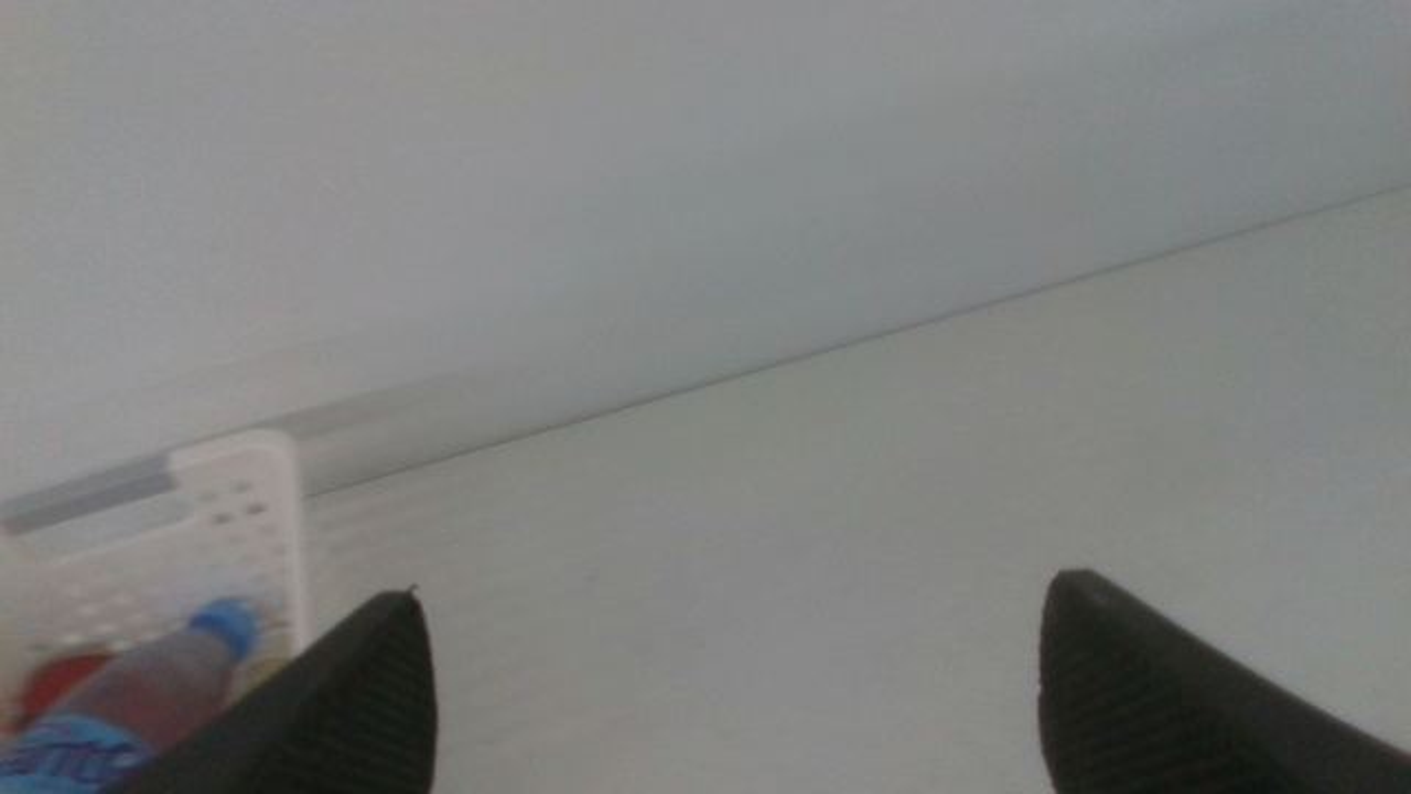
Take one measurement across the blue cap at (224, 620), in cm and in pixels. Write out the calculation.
Actual size ≈ 3.1 cm
Opposite edges: (204, 607), (255, 642)
Apparent size = sqrt((255 - 204)^2 + (642 - 607)^2) = 62 px
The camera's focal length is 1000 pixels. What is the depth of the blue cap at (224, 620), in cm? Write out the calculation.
Depth = focal length * actual size / apparent size = 1000 * 3.1 / 62 = 50.0 cm
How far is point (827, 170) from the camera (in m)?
0.565
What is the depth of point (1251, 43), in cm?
59.5
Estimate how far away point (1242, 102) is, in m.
0.628
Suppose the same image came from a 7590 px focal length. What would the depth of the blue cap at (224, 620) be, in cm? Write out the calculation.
Depth = focal length * actual size / apparent size = 7590 * 3.1 / 62 = 379.5 cm
